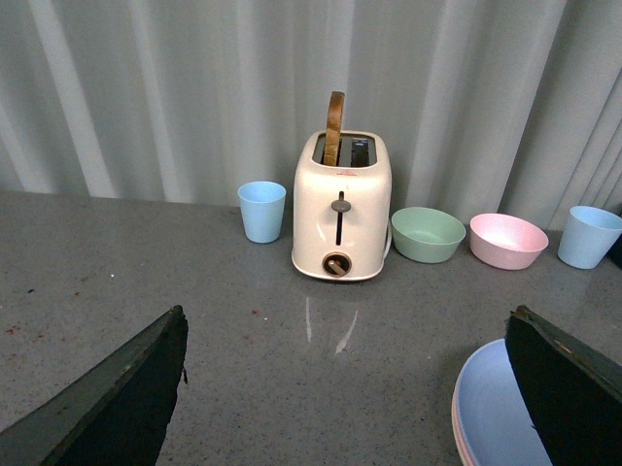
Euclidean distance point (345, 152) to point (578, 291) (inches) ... 15.6
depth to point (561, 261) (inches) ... 24.8
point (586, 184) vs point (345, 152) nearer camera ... point (345, 152)
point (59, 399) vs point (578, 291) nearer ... point (59, 399)
